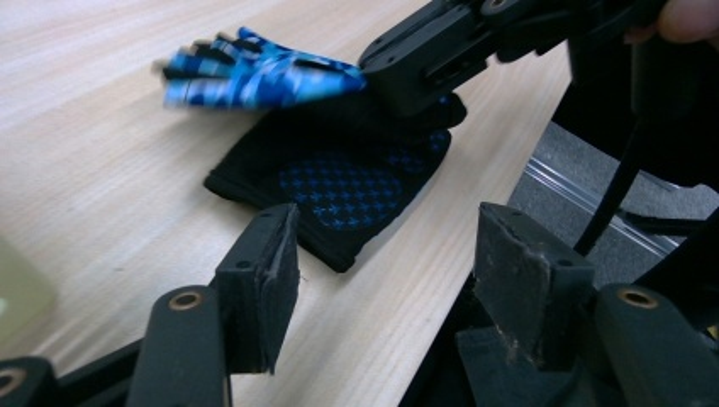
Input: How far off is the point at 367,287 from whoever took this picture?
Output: Around 15 cm.
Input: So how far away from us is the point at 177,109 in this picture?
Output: Around 18 cm.
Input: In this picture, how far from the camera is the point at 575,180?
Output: Around 130 cm.
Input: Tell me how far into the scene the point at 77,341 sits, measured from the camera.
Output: Around 12 cm.
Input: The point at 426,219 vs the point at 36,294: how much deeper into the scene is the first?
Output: Around 7 cm.
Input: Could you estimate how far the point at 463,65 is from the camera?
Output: Around 13 cm.
